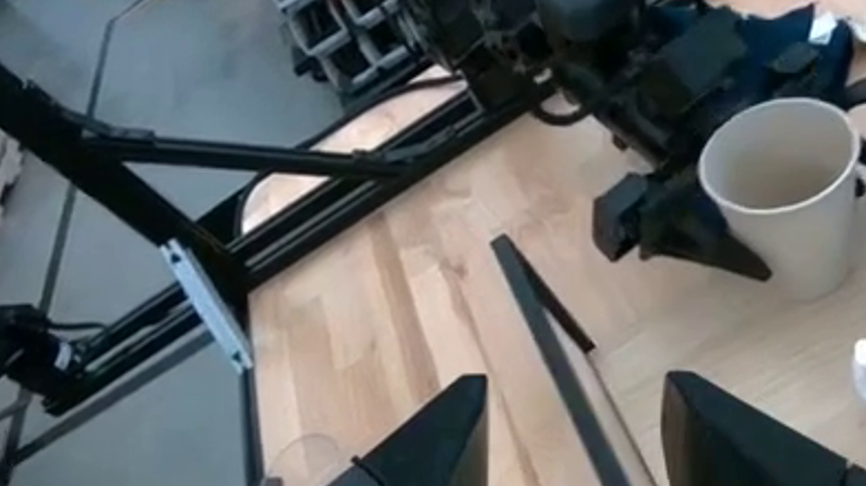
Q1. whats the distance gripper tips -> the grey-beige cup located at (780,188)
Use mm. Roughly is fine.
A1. 367

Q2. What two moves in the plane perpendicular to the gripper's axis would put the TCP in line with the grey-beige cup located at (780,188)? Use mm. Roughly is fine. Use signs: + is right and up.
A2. (157, -44)

